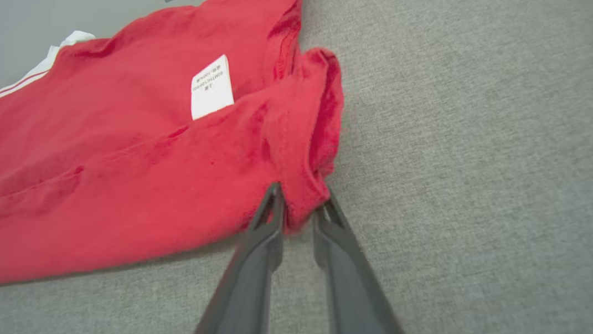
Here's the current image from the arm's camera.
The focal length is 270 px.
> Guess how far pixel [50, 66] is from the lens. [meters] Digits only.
0.298
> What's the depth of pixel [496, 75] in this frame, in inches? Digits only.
5.6
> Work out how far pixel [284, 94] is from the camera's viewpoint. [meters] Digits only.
0.120
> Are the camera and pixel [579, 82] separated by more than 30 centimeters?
No.
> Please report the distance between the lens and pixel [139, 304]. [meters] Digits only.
0.131
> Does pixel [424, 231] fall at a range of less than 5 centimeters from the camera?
No.
